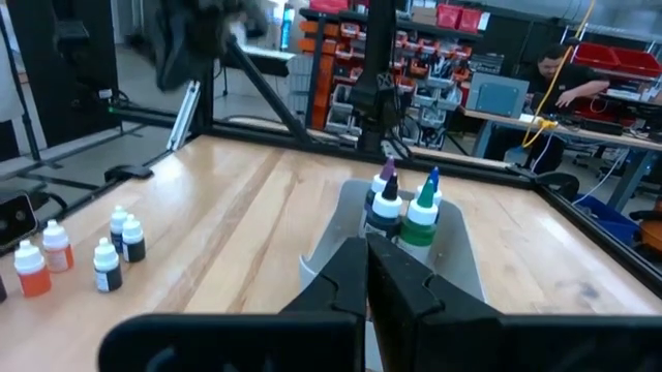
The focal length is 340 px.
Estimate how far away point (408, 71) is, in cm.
214.7
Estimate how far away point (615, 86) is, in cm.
358.1
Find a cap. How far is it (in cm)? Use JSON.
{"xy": [56, 239], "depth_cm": 29.4}
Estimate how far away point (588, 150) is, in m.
3.539
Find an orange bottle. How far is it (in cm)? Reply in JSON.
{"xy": [33, 273], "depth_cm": 27.0}
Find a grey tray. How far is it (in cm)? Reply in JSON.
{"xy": [451, 261], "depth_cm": 34.0}
